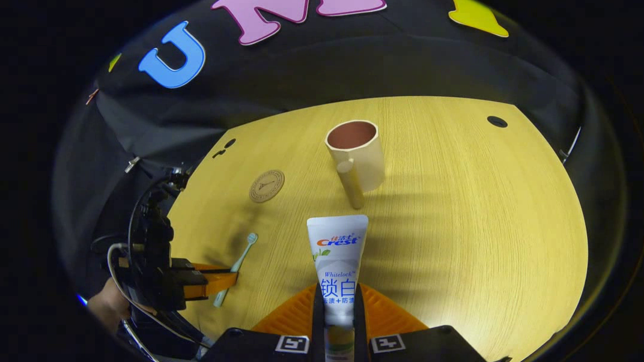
Q: Measure the straight-line distance from the cup at column 358, row 153 to the toothpaste at column 337, row 260.
A: About 6.9 inches
Q: Work out how far the toothpaste at column 337, row 260 is from the camera's viewpoint.
A: About 4.8 inches
Q: Which object lies further away from the lens, point column 394, row 79 or the cup at column 358, row 153?
A: Point column 394, row 79
Q: Depth ordering question: the coaster at column 267, row 186 in front of point column 204, row 196 relative to the camera?
A: Yes
Q: I want to know how far point column 392, row 197 is from the camera.
A: About 11.5 inches
Q: Which one is farther, camera-wise: point column 250, row 322 or point column 321, row 168?
A: Point column 321, row 168
